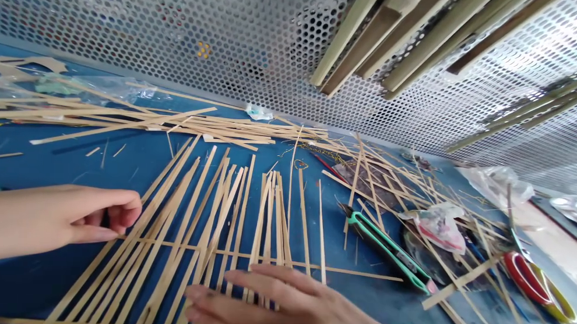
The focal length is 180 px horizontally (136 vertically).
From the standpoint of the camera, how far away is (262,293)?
0.362 ft

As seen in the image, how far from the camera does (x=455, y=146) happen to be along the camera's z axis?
590 millimetres

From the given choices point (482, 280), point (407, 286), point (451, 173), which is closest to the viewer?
point (407, 286)

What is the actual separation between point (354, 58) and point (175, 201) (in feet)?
1.281

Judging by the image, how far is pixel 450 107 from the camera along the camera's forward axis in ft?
1.558

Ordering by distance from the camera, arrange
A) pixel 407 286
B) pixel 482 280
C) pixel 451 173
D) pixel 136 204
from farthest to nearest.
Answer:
pixel 451 173 > pixel 482 280 > pixel 407 286 > pixel 136 204

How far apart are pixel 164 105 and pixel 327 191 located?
34.7cm

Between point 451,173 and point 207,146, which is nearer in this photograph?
point 207,146

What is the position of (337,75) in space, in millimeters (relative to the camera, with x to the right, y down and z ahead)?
(80, -199, 362)

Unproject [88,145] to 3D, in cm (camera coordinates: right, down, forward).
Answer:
(-24.6, -2.7, 19.5)

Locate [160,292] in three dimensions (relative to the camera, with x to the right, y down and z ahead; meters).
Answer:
(-0.105, 0.143, 0.122)

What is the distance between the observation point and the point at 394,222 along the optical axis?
32.4 centimetres

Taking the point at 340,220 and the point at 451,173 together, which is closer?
the point at 340,220

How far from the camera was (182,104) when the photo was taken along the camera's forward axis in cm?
33.5

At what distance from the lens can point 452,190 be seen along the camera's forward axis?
1.615 ft

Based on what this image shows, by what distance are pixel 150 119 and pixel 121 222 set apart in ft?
0.661

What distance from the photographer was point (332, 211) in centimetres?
28.0

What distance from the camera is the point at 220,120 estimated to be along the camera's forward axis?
0.336 metres

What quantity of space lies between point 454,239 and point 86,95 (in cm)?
64.9

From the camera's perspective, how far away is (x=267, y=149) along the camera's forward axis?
330mm

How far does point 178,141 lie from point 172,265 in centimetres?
21.2

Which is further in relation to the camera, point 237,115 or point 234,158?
point 237,115

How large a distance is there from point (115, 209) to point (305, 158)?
0.972 ft
